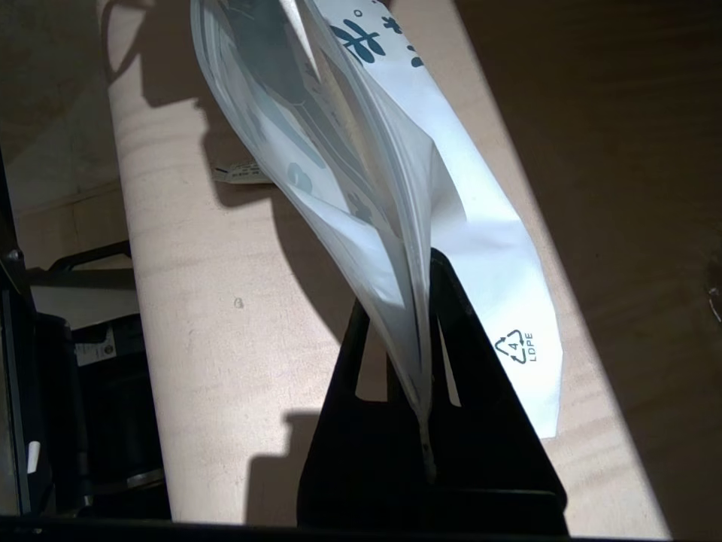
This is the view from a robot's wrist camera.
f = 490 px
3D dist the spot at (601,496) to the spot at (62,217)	1.180 m
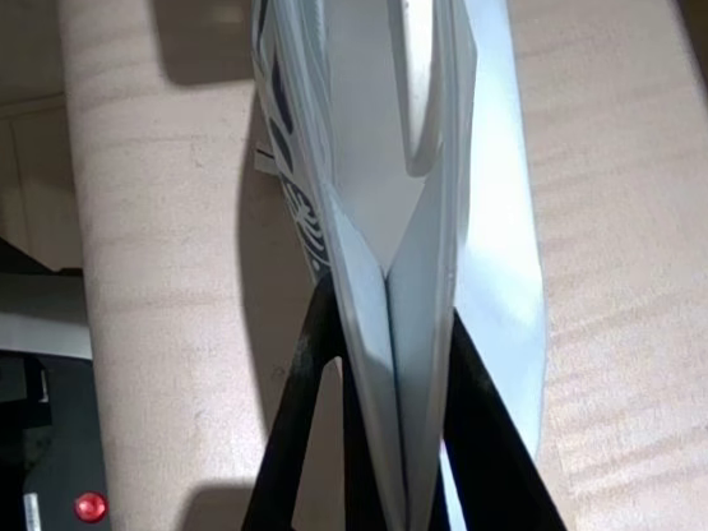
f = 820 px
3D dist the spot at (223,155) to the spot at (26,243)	0.848 m
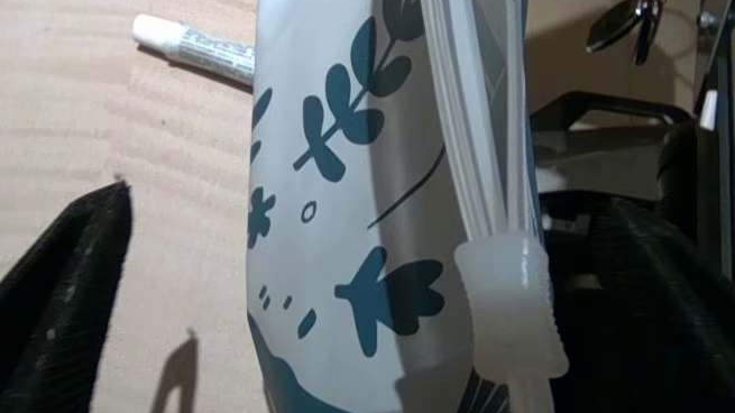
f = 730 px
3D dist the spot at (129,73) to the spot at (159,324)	0.085 m
